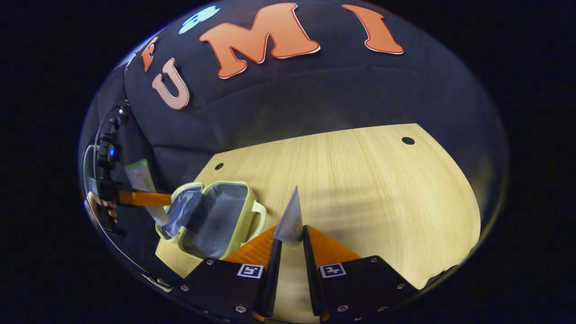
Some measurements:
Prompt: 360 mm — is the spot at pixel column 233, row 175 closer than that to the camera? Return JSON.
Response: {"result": false}

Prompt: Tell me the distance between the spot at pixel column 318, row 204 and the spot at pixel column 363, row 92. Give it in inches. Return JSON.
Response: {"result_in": 17.9}

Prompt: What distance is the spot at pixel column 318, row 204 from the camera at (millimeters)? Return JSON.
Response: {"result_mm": 364}

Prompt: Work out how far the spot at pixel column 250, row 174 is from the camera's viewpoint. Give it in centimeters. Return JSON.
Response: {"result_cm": 54.8}

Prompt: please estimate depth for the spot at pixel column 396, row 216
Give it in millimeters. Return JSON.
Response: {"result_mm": 251}

